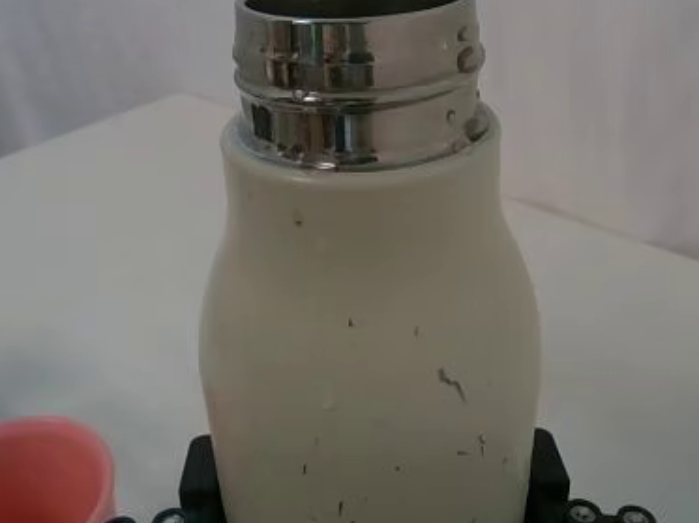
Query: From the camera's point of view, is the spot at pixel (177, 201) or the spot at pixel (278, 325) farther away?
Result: The spot at pixel (177, 201) is further.
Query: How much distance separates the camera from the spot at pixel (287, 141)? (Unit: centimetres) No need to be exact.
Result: The depth is 11 cm.
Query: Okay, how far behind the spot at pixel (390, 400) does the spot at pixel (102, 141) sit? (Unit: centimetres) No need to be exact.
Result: The spot at pixel (102, 141) sits 57 cm further back.
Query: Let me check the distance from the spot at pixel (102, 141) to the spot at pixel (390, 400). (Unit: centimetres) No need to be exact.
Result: Close to 63 cm.
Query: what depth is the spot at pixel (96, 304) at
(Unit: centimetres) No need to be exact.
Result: 46 cm or so.
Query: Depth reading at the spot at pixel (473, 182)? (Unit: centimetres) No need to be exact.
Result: Maybe 12 cm.
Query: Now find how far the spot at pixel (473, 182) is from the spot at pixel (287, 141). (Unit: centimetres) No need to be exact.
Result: It's about 3 cm.
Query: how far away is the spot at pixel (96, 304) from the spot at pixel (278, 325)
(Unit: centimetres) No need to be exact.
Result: roughly 37 cm
